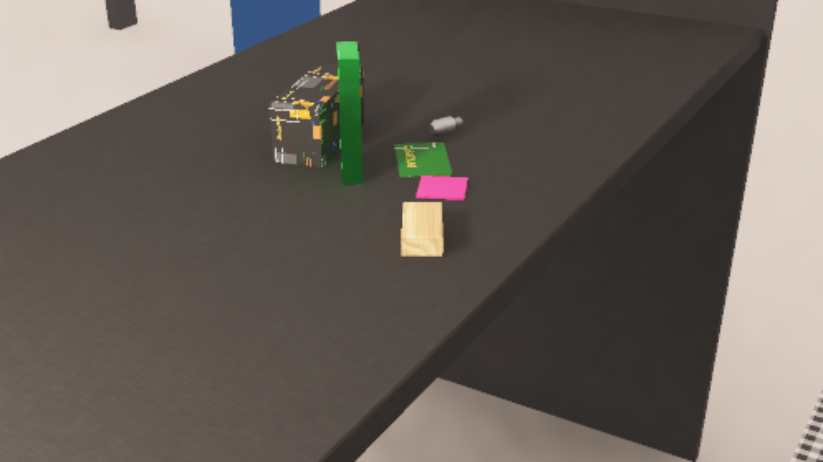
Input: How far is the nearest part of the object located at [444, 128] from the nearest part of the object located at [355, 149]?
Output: roughly 4.0 inches
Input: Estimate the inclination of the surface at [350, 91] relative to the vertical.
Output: roughly 0 deg
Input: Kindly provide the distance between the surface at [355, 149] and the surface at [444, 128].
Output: roughly 6.1 inches
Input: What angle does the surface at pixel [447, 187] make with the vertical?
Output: roughly 89 deg
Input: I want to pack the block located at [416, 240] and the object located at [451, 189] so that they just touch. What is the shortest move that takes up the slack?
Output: roughly 1.9 inches
